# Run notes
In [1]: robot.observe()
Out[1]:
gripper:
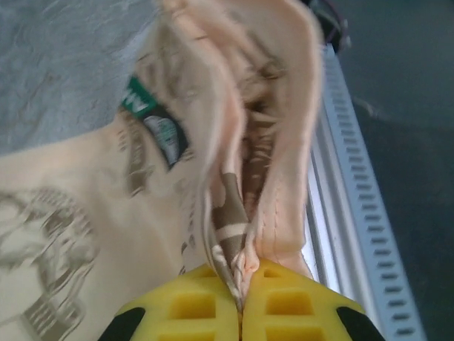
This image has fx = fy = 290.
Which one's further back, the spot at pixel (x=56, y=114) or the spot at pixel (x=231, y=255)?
the spot at pixel (x=56, y=114)

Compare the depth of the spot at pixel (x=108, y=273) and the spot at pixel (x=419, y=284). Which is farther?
the spot at pixel (x=419, y=284)

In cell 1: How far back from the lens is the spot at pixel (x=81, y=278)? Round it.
approximately 0.19 meters

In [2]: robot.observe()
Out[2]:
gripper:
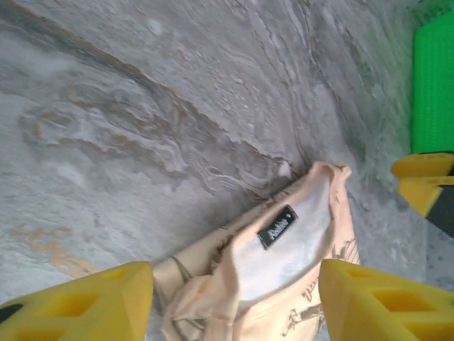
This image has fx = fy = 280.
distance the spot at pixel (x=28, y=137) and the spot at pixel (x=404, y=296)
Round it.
approximately 0.18 meters

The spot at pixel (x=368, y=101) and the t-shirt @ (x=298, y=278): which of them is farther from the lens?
the spot at pixel (x=368, y=101)

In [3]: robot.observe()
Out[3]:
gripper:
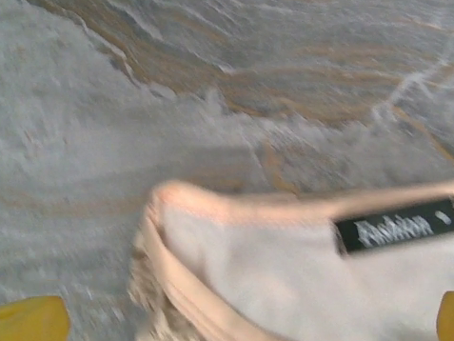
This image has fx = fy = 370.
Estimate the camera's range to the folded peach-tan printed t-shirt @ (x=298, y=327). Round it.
approximately 0.14 meters

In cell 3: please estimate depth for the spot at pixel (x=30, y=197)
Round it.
approximately 0.19 meters

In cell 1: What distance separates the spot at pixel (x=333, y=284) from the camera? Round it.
approximately 0.24 meters

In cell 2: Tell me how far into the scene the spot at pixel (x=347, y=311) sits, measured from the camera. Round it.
approximately 0.07 meters

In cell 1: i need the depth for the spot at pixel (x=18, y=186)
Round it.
approximately 0.21 meters

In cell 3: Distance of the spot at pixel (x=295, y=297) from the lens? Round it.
approximately 0.14 meters

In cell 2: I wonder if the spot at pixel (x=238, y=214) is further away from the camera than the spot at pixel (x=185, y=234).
yes

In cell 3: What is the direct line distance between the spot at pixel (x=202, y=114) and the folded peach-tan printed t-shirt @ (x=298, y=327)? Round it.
approximately 0.11 meters

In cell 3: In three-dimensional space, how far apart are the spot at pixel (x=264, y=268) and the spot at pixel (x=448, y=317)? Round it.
approximately 0.07 meters

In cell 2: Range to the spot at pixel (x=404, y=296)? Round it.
approximately 0.07 meters

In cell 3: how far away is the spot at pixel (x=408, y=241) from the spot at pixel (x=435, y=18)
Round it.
approximately 0.12 meters

